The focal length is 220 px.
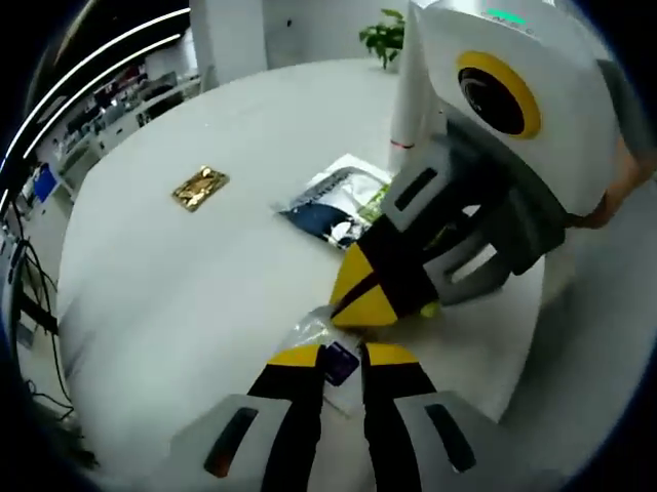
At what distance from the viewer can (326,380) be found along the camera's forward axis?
0.111 meters

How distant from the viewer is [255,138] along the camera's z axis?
0.291 m

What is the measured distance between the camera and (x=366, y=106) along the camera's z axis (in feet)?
1.234

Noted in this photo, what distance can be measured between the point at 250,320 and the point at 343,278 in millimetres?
72

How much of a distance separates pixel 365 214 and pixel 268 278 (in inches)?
3.76

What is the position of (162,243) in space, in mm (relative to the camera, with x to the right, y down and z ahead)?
(-177, -1, 176)

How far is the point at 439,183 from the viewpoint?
8.8 cm

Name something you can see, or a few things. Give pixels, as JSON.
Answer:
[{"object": "crinkly clear sachet", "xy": [311, 329]}]

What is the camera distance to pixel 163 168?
270 mm

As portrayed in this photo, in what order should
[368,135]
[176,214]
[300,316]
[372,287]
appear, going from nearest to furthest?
[372,287] < [300,316] < [176,214] < [368,135]

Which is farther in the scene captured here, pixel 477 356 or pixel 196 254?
pixel 196 254

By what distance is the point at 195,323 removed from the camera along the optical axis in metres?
0.131

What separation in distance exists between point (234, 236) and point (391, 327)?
14.7cm

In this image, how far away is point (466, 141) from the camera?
76 millimetres

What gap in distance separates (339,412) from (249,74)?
3.196 meters

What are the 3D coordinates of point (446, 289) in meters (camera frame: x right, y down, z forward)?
(0.048, 0.019, 0.082)

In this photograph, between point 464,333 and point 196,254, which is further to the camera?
point 196,254

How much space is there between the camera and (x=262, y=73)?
807mm
